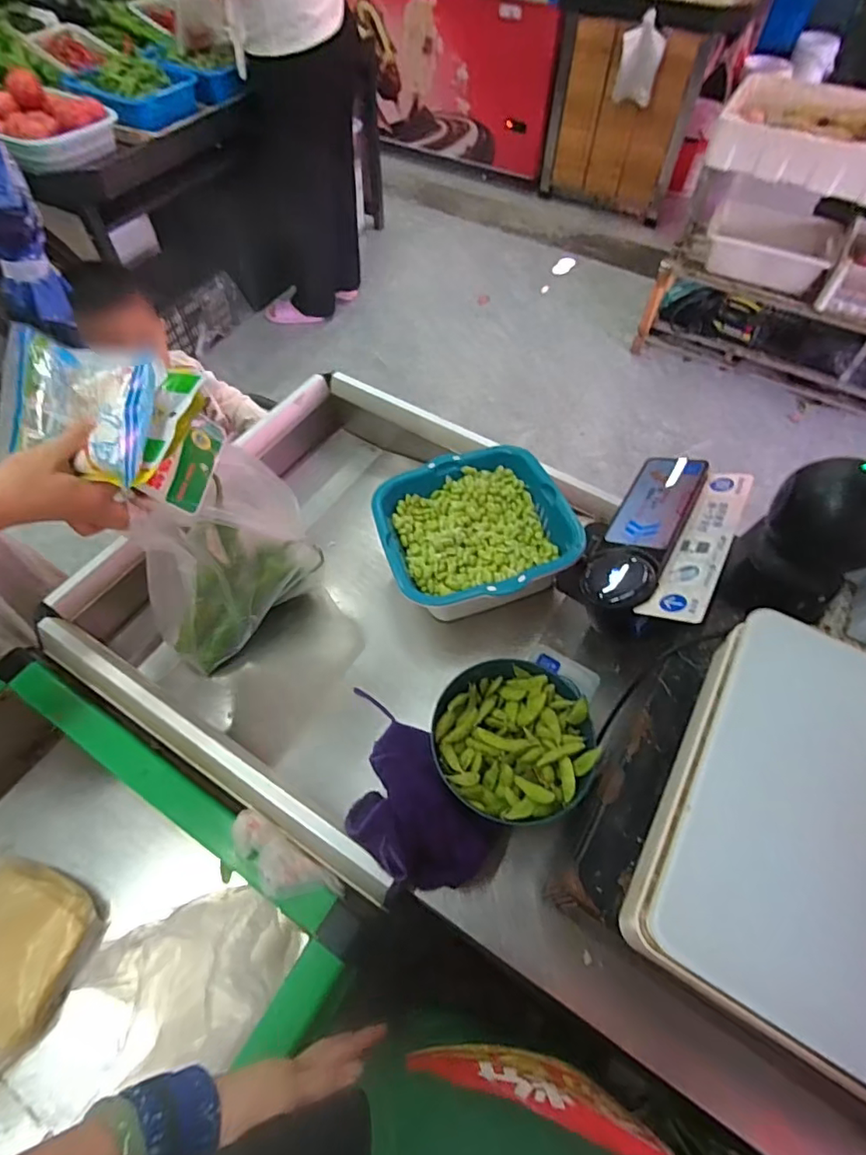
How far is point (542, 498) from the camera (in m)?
0.638
